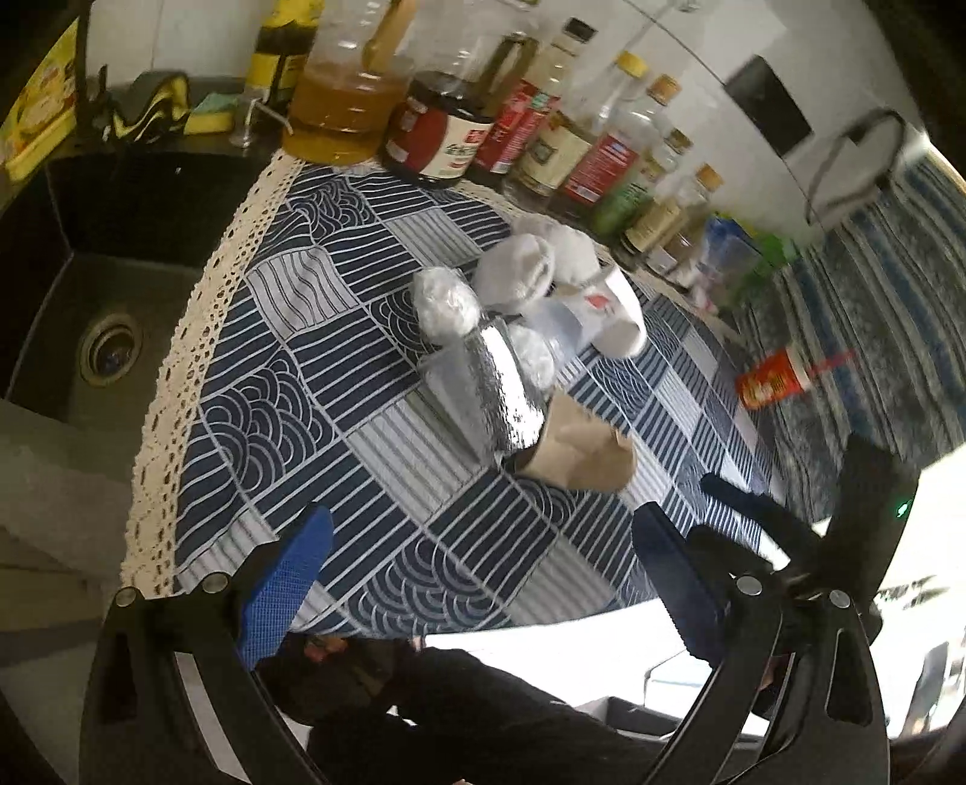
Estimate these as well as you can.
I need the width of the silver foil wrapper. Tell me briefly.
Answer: For the silver foil wrapper, the width is 5.3 centimetres.
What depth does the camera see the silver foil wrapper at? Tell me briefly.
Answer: Along the camera's viewing axis, the silver foil wrapper is 21.6 centimetres out.
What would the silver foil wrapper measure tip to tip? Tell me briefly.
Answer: Along its longest axis, the silver foil wrapper measures 7.5 centimetres.
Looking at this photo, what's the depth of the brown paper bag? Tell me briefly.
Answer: Looking through the camera, the brown paper bag is about 25.2 centimetres away.
